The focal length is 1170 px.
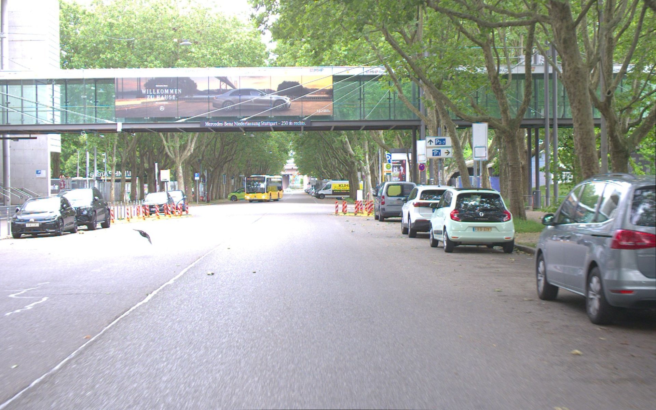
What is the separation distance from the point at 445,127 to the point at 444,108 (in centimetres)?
895

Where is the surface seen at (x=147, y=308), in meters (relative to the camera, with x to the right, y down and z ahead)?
(-2.22, 1.32, 14.57)

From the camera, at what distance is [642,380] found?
9571 millimetres

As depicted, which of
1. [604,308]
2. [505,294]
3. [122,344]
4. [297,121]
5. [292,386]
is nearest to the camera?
[292,386]

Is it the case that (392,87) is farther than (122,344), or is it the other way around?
(392,87)

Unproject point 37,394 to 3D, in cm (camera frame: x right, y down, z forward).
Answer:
(-214, 143, 870)

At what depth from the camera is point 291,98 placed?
64.5 m

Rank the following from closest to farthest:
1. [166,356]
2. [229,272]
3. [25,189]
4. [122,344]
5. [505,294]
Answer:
[166,356] → [122,344] → [505,294] → [229,272] → [25,189]

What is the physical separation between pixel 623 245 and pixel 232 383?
5.40 meters

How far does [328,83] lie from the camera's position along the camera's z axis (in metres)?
64.5

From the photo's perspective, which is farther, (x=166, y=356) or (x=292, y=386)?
(x=166, y=356)

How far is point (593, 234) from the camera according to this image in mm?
13909

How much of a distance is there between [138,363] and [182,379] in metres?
0.91

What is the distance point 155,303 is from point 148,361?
497cm

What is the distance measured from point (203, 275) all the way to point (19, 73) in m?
47.4

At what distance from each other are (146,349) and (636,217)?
17.6ft

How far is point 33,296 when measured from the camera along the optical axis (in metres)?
16.8

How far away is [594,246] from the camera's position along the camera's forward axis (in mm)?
13654

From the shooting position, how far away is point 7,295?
1695 cm

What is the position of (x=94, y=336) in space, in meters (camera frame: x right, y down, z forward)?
(-2.36, 1.38, 11.98)

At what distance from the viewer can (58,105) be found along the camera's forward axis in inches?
2511

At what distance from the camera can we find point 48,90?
64.6 meters

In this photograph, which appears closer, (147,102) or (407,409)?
(407,409)
